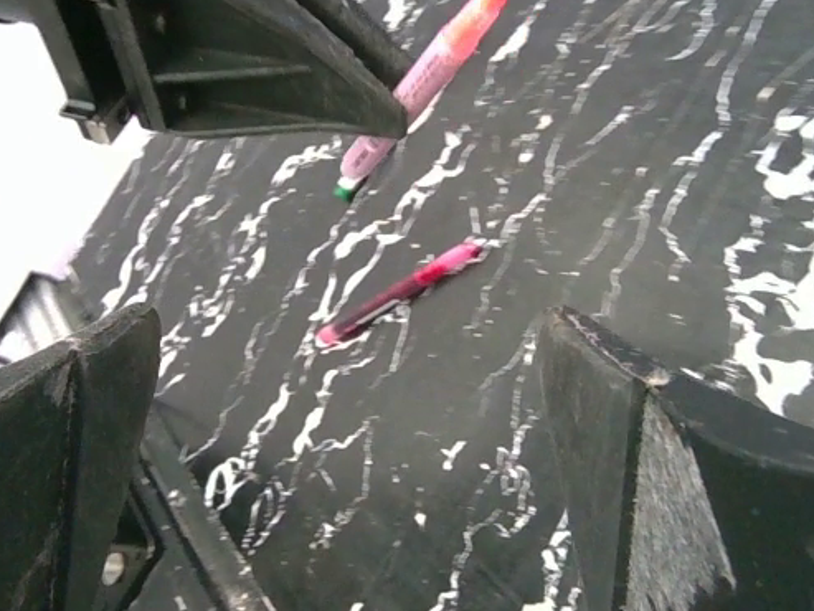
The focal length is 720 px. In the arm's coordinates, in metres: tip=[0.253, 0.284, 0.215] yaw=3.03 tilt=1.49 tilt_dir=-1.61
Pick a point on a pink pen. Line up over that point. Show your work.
Pink pen: pixel (466, 251)
Going straight down, the gripper lands at: (684, 496)
Error right in the picture ≈ -0.080 m
Error up in the picture ≈ 0.139 m
Picture right, in the arm's axes = (cos(yaw), sin(yaw)) = (cos(3.03), sin(3.03)) = (-0.994, 0.111)
Picture up, in the arm's axes = (-sin(yaw), cos(yaw)) = (-0.111, -0.994)
Move = error right × picture right + error up × picture up = -0.080 × (-0.994, 0.111) + 0.139 × (-0.111, -0.994) = (0.064, -0.147) m
New position = tip + move = (0.253, 0.284) + (0.064, -0.147) = (0.317, 0.137) m
Distance to move = √(0.064² + (-0.147)²) = 0.160 m
Already lined up (within 0.02 m)? 0.160 ≥ 0.02, so no
